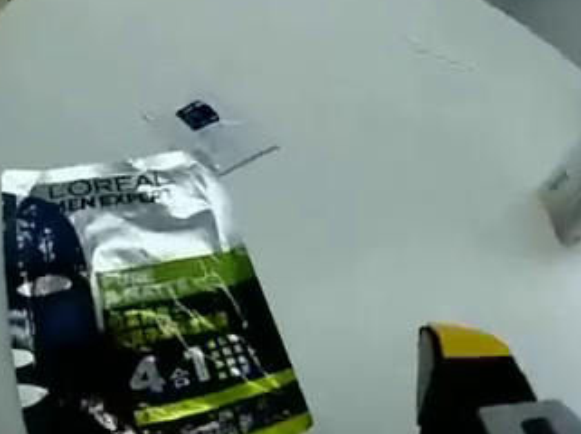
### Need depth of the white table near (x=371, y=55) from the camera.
About 371mm.

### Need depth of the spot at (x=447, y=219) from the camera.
About 267mm.

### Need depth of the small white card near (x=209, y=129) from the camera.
About 229mm.

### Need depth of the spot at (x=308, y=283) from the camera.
About 197mm.

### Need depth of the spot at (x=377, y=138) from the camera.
About 289mm.

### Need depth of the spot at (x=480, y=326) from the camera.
About 225mm.

